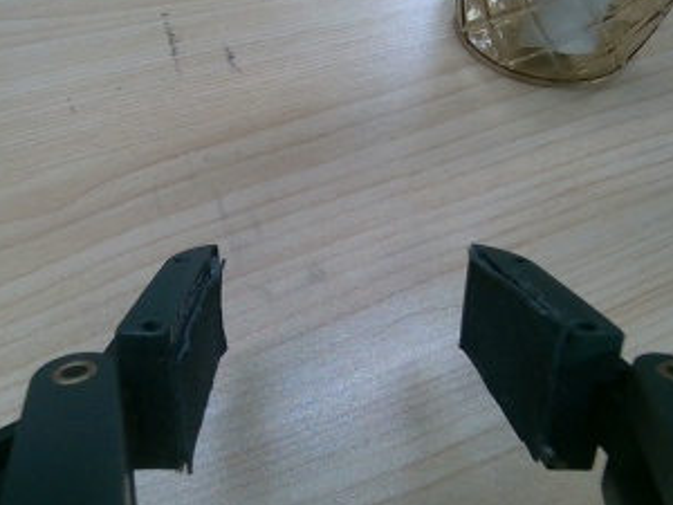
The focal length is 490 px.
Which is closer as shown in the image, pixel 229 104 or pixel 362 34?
pixel 229 104

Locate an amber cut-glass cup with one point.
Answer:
(561,28)

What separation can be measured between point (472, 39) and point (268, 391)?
15.6 cm

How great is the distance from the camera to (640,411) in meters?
0.07

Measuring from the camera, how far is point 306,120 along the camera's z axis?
0.18m

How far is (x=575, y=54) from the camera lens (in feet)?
0.59

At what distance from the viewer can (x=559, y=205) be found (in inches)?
6.34

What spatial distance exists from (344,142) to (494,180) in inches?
2.03

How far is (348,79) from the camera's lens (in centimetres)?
18.7

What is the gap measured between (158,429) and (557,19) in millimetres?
179

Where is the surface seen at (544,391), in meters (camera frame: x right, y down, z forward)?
(0.032, 0.022, 0.078)

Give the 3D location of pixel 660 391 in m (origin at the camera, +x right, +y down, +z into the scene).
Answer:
(0.041, 0.018, 0.066)

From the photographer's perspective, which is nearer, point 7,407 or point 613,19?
point 7,407

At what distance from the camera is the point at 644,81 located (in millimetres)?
190

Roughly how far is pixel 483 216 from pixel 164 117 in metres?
0.12

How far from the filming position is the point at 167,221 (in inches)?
6.01

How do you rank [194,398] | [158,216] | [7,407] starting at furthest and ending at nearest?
[158,216]
[7,407]
[194,398]

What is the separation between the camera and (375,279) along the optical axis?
14.6 centimetres
